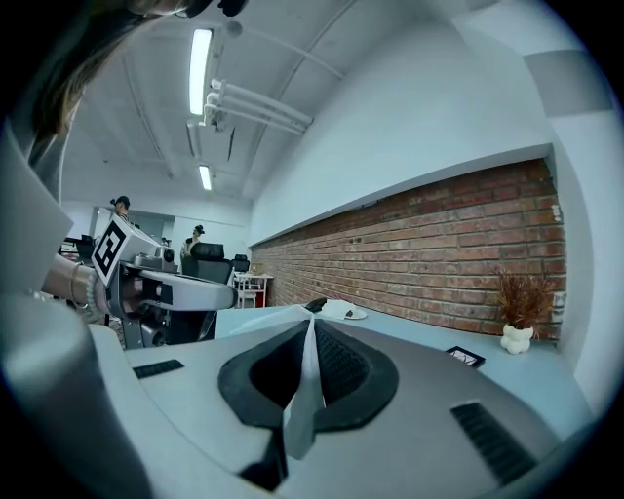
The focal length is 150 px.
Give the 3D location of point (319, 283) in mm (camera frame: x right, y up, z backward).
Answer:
(49, -310, -1311)

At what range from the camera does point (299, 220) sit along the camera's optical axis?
1.484 meters

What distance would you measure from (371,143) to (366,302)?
100.2 centimetres

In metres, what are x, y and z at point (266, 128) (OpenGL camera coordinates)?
(-0.775, 1.985, -1.954)

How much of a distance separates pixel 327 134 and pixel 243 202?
13.422ft

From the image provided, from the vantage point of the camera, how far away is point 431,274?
0.573m

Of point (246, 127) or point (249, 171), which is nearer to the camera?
point (246, 127)

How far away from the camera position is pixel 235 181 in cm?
365.6

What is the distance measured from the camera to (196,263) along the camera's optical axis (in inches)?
46.78

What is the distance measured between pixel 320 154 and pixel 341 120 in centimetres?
37.6

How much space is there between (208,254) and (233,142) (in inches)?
95.08

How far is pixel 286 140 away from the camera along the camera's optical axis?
2255 mm

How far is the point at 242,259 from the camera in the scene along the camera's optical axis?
3.682 meters

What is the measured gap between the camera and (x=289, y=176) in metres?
1.952

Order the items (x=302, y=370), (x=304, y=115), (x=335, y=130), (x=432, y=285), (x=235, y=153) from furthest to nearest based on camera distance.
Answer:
(x=235, y=153), (x=304, y=115), (x=335, y=130), (x=432, y=285), (x=302, y=370)

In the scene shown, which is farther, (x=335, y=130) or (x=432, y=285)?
(x=335, y=130)

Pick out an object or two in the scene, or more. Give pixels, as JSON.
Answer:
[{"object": "tissue", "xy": [304, 381]}]

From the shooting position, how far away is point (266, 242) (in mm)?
3052
